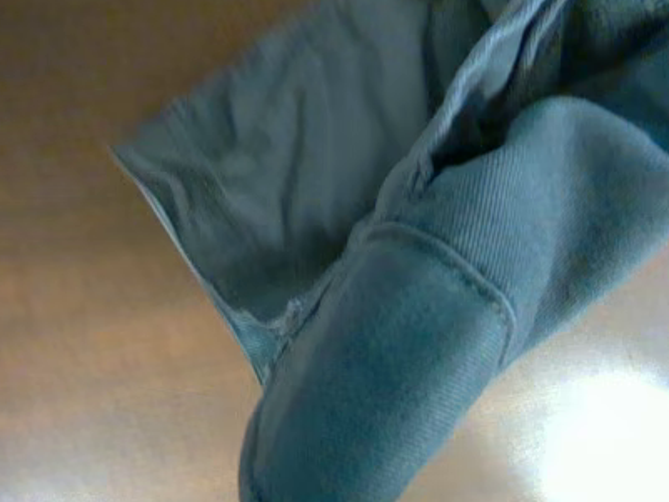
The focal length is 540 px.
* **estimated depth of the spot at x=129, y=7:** 37.4 centimetres
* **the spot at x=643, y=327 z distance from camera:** 40.0 centimetres
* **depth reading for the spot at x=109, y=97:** 37.0 centimetres
